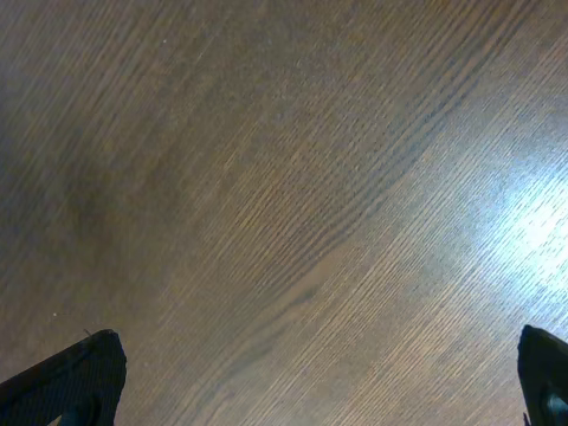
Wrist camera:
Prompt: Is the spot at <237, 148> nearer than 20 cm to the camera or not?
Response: Nope.

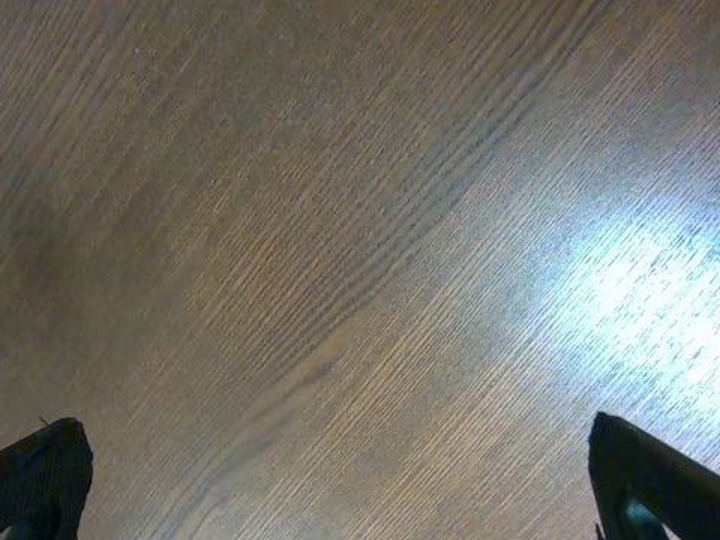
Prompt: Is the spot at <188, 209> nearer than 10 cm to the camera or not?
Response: Nope.

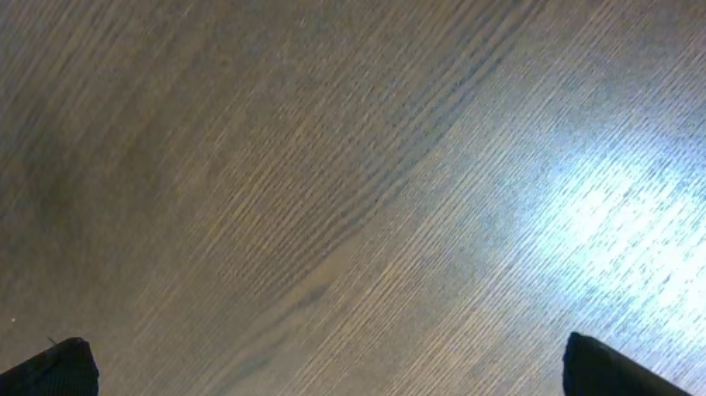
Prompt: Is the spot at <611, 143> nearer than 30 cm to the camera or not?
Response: Yep.

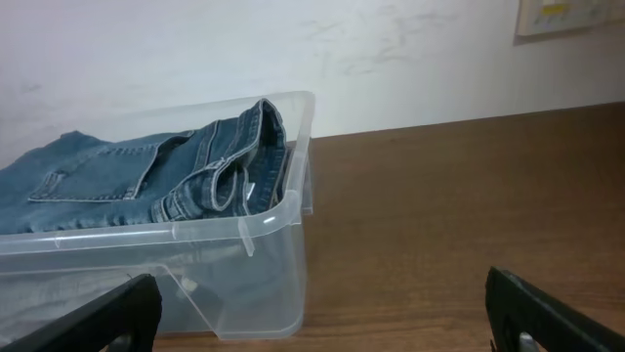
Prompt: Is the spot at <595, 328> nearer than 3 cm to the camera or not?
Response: Nope.

